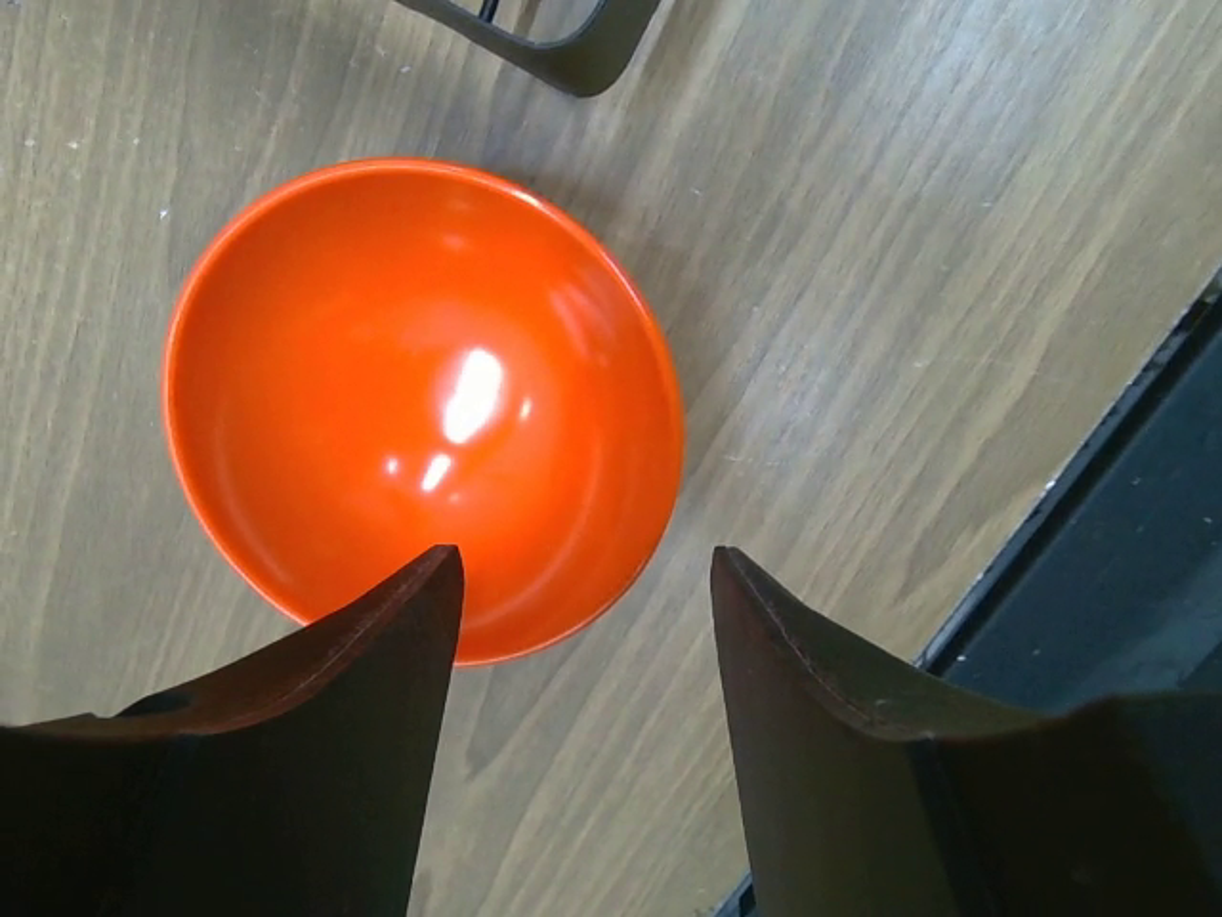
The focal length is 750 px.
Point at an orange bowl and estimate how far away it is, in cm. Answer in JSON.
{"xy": [421, 402], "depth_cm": 19.8}
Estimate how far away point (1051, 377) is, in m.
0.20
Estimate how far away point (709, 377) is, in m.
0.21
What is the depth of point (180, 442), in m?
0.16
